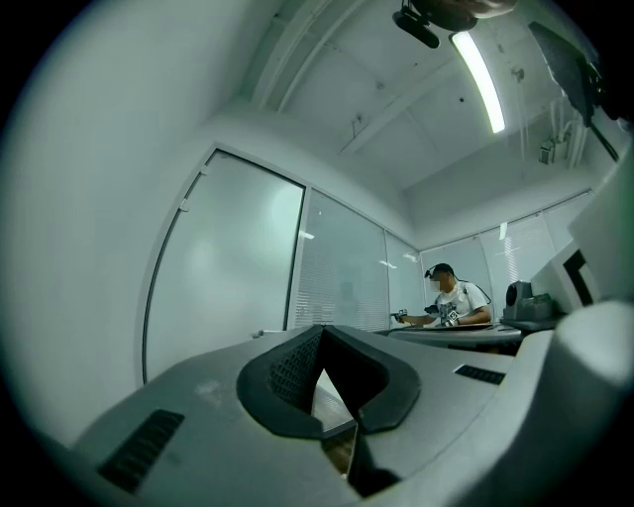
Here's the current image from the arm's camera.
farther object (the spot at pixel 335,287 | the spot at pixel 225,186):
the spot at pixel 335,287
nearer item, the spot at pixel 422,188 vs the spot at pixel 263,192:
the spot at pixel 263,192
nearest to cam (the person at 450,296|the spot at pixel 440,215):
the person at 450,296
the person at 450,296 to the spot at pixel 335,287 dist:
1.1 m
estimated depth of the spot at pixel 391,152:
2.2 m
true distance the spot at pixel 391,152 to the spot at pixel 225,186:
2.6 m
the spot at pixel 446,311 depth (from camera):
1.1 m
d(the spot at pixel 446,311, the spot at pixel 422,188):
2.8 m
